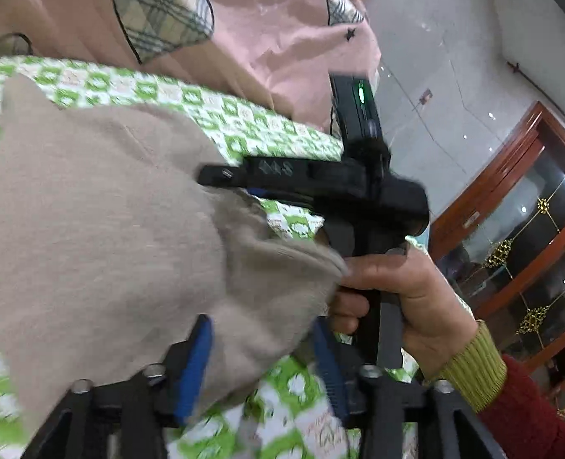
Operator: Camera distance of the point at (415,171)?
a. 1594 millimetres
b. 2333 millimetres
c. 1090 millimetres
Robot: a. 1594 millimetres
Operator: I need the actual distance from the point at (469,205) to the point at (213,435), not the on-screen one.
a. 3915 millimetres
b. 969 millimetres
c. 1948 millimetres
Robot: c. 1948 millimetres
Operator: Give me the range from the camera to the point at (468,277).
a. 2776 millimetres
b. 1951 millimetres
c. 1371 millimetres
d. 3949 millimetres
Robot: b. 1951 millimetres
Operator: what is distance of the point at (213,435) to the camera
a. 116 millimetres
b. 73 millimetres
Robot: a. 116 millimetres
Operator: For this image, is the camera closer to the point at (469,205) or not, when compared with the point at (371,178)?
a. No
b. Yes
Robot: a. No
